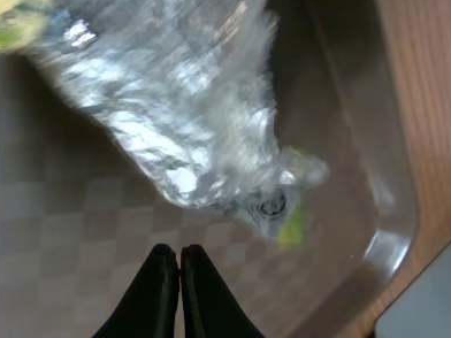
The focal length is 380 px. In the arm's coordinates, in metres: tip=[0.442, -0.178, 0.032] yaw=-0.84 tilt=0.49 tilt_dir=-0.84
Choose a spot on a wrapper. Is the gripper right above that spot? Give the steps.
Wrapper: at (152, 50)
Spot straight below the gripper: (120, 190)
Offset right in the picture ≈ 0.004 m
Offset up in the picture ≈ 0.050 m
Picture right, in the arm's axes = (cos(yaw), sin(yaw)) = (cos(-0.84), sin(-0.84)) = (0.667, -0.745)
Picture up, in the arm's axes = (-sin(yaw), cos(yaw)) = (0.745, 0.667)
Move = offset right × picture right + offset up × picture up = 0.004 × (0.667, -0.745) + 0.050 × (0.745, 0.667) = (0.040, 0.030) m
Target = tip + move = (0.442, -0.178) + (0.040, 0.030) = (0.482, -0.148) m
Distance to move = √(0.040² + 0.030²) = 0.050 m
Lined up (within 0.02 m)? 0.050 ≥ 0.02, so no
